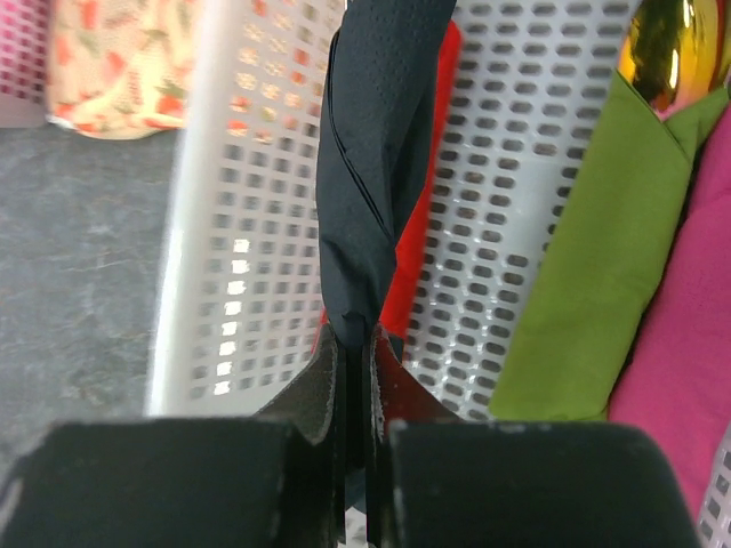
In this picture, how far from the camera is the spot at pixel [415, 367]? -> Seen from the camera, the spot at pixel [415, 367] lies at a depth of 25 centimeters.
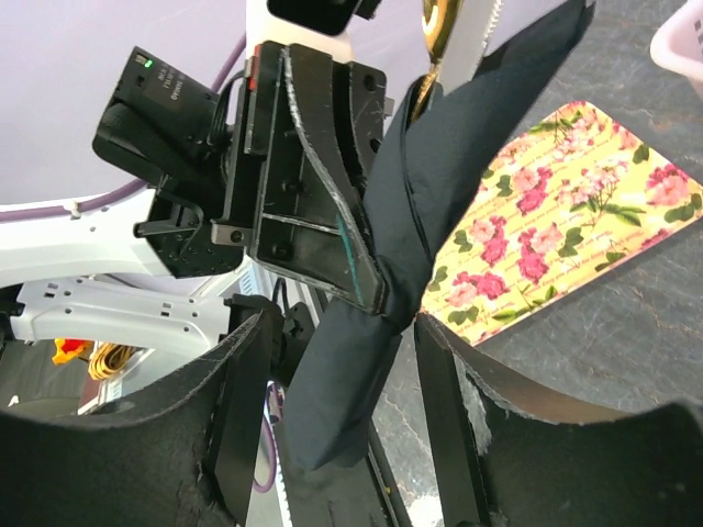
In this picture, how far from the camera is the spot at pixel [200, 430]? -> Seen from the camera, the spot at pixel [200, 430] lies at a depth of 8 centimeters.
